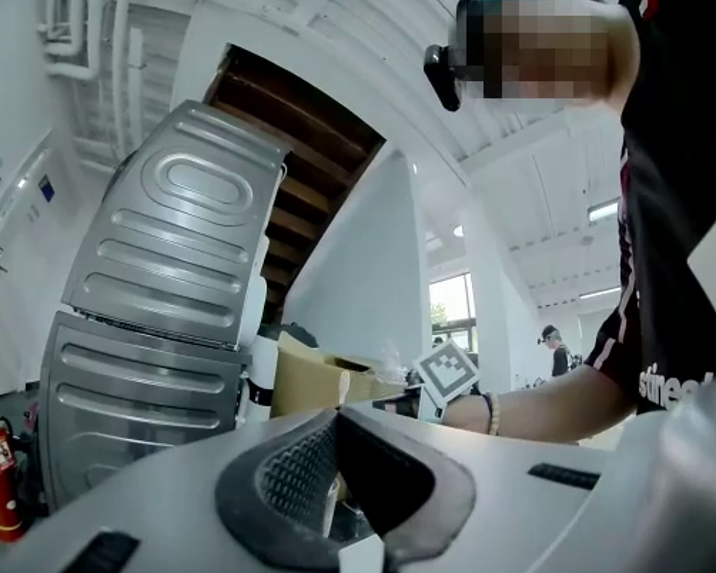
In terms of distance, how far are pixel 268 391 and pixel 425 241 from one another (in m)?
1.271

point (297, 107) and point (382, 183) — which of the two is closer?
point (297, 107)

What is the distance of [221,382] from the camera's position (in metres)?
0.451

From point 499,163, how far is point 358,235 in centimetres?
135.3

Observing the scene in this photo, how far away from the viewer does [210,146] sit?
558 millimetres

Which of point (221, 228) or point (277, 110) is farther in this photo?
point (277, 110)

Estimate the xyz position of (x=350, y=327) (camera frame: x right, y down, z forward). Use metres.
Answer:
(-0.051, 0.276, 1.446)

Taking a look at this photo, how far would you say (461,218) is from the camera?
6.505 ft

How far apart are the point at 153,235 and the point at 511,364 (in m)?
1.994

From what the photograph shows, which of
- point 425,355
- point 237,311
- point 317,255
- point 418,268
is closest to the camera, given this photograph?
point 425,355

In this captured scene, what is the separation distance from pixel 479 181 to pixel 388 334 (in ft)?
6.011

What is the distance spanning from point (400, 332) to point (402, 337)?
3.2 centimetres

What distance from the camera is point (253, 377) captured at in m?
1.044

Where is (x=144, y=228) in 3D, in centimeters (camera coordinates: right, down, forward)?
(-53.4, -16.3, 39.1)

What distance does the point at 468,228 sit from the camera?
6.268 feet

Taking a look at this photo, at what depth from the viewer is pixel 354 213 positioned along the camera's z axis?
1.837m

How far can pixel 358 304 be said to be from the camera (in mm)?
1447

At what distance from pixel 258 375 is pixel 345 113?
72.29 inches

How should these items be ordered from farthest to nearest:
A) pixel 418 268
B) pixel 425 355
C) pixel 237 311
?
1. pixel 418 268
2. pixel 237 311
3. pixel 425 355

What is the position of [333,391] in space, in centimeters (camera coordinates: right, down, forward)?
(-5.8, 25.9, 49.2)

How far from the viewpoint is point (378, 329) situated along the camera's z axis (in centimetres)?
124.5

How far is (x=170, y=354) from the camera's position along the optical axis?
38.2 centimetres

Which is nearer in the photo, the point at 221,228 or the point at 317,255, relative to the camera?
the point at 221,228
